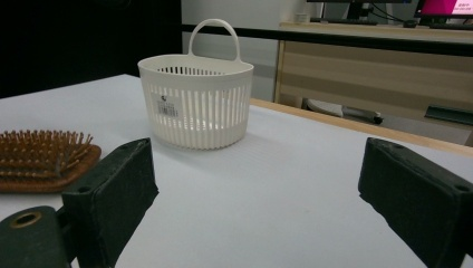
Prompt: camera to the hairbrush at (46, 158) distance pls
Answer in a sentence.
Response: In camera coordinates, the hairbrush at (46, 158) has a depth of 9.4 inches.

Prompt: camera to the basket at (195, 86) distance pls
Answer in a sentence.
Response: In camera coordinates, the basket at (195, 86) has a depth of 10.9 inches.

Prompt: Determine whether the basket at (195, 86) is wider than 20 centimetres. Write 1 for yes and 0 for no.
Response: 0

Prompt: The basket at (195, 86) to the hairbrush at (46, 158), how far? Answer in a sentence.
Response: distance from the basket at (195, 86) to the hairbrush at (46, 158) is roughly 6.6 inches

